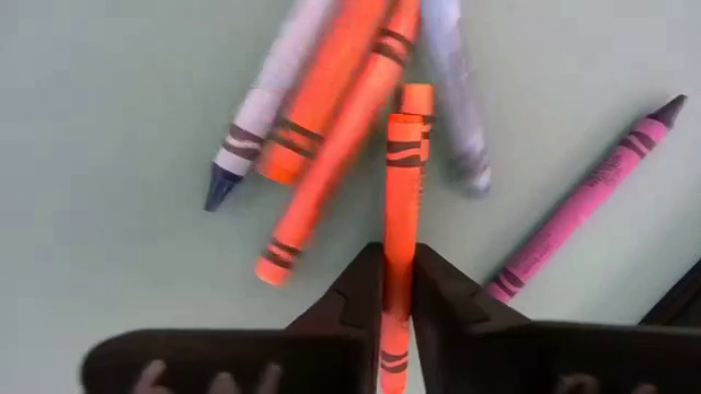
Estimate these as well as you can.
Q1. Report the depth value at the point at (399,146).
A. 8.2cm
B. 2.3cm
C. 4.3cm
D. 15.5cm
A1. A

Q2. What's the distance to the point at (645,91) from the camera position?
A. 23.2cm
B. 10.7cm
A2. B

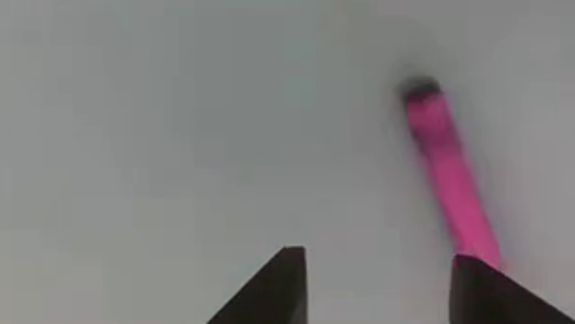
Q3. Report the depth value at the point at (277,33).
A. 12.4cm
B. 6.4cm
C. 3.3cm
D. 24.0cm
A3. A

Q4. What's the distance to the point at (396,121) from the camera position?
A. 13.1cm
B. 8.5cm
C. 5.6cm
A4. A

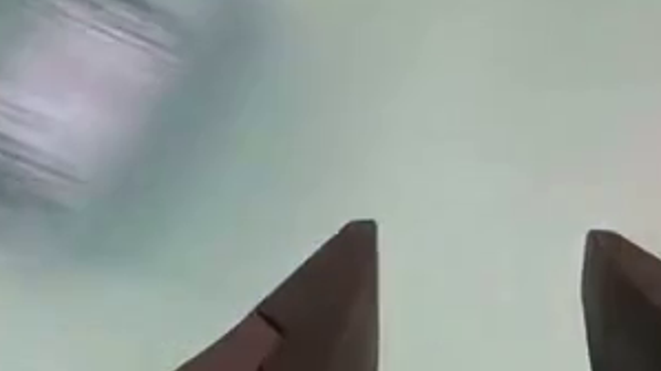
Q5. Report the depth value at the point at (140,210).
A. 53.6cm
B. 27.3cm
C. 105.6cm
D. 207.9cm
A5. B

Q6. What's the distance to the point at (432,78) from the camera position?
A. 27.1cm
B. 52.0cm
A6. A

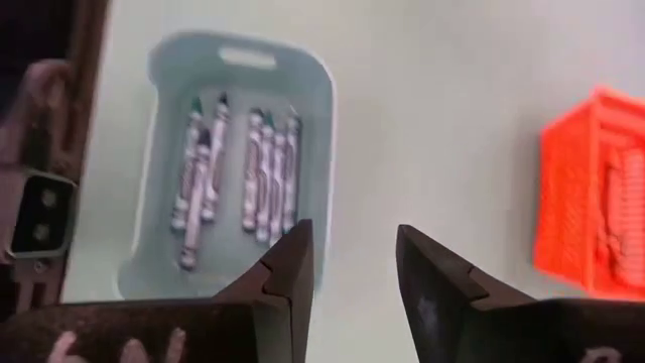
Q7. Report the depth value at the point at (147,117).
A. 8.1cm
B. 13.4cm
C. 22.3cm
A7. C

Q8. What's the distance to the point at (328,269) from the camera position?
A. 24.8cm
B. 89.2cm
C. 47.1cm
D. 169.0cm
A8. A

